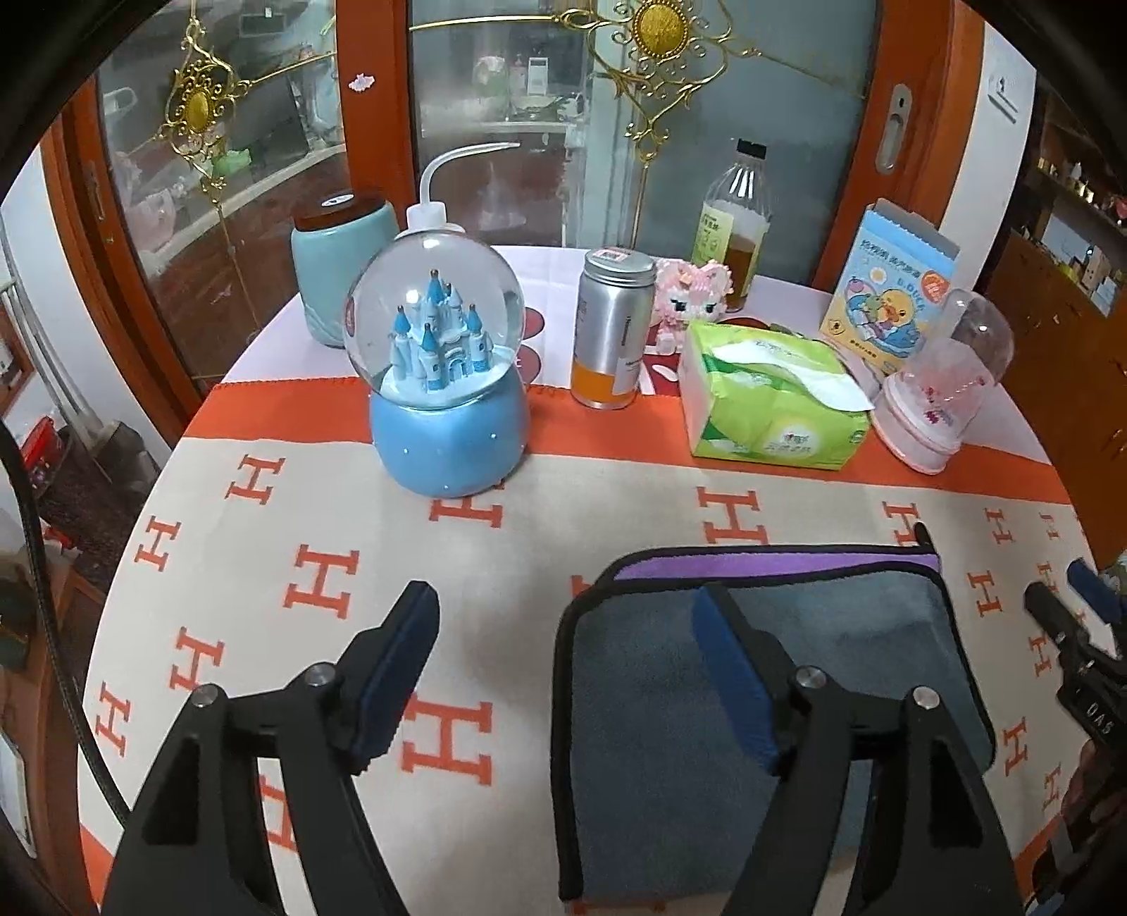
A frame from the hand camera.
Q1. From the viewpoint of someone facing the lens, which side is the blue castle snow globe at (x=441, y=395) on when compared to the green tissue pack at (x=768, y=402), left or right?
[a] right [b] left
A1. a

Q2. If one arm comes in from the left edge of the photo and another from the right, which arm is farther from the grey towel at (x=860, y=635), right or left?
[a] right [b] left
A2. b

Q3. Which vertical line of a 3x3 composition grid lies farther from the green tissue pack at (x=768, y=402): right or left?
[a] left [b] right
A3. a

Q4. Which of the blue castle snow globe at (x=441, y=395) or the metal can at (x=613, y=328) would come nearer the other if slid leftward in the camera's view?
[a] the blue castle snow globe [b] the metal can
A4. b

